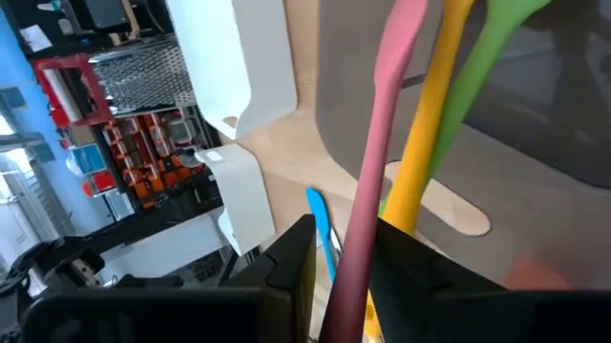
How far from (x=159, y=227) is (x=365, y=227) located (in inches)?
27.32

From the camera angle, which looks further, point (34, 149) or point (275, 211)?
point (34, 149)

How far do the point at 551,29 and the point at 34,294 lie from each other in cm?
71.2

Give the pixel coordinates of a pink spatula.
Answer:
(376, 143)

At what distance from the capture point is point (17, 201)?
10.609ft

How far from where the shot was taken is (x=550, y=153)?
15.4cm

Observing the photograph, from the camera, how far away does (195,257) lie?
4039 mm

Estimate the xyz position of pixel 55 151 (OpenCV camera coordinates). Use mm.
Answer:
(-2747, -252, 3348)

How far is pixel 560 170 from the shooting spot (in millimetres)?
152

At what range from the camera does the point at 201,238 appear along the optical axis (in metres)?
4.021

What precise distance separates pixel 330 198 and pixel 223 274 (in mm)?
529

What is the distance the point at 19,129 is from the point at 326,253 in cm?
412.8

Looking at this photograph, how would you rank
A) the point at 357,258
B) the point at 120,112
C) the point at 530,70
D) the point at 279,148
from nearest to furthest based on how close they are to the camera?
the point at 357,258 < the point at 530,70 < the point at 279,148 < the point at 120,112

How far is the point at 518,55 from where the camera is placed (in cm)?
15.0

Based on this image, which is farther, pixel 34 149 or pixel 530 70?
pixel 34 149

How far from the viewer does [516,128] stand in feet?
0.534

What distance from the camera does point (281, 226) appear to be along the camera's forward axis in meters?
0.583

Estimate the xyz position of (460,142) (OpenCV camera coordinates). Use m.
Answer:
(0.098, -0.020, 0.194)
